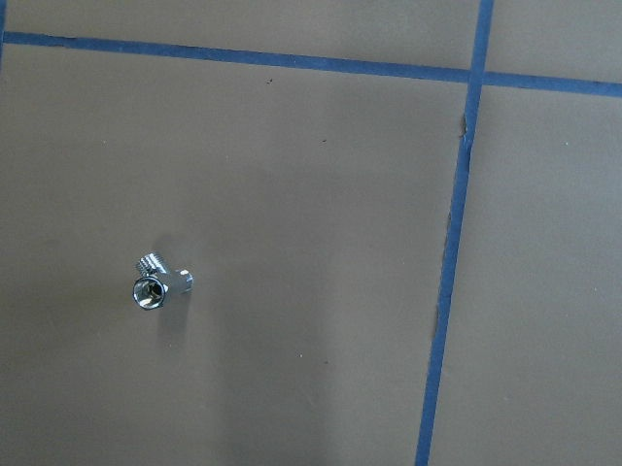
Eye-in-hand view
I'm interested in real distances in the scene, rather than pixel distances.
line length pixel (x=21, y=226) to pixel (x=384, y=187): 312 millimeters
pixel (x=21, y=226) distance from lens: 388 millimeters
pixel (x=384, y=187) depth from viewpoint: 356 millimeters
